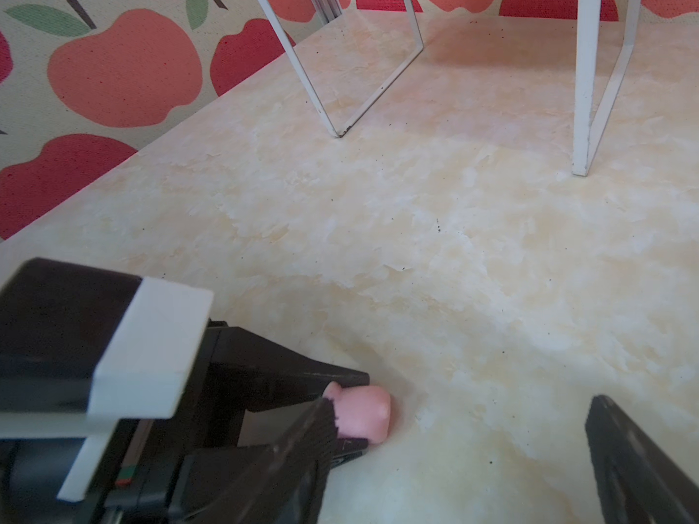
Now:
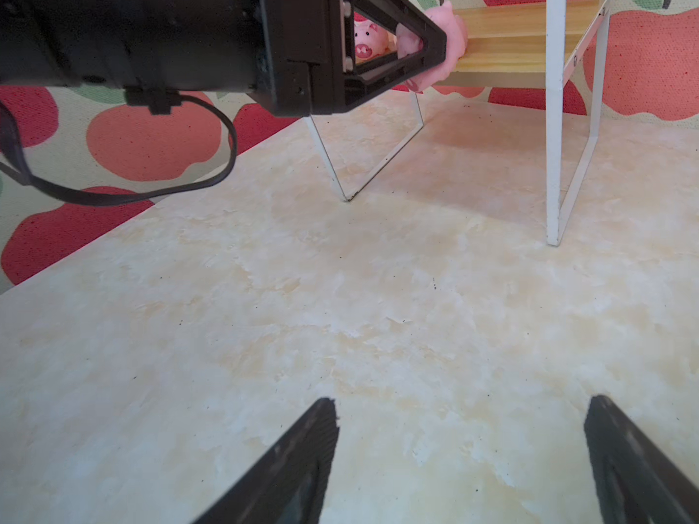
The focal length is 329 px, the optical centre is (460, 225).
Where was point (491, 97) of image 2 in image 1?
[502, 9]
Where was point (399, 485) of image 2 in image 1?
[400, 454]
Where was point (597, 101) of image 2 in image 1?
[635, 0]
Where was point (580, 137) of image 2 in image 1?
[612, 47]
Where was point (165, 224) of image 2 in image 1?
[147, 172]
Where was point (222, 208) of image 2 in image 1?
[205, 152]
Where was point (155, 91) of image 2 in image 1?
moved
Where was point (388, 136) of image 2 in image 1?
[383, 62]
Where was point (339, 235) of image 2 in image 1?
[331, 175]
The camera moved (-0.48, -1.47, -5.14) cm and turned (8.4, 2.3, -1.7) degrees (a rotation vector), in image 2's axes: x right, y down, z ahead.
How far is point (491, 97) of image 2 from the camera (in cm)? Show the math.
In image 1: (502, 9)
Lens distortion: small, but non-square pixels can throw off triangulation
Estimated depth ≈ 60.8 cm
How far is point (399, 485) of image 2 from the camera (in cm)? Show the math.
In image 1: (400, 454)
Lens distortion: small, but non-square pixels can throw off triangulation
Estimated depth ≈ 21.5 cm
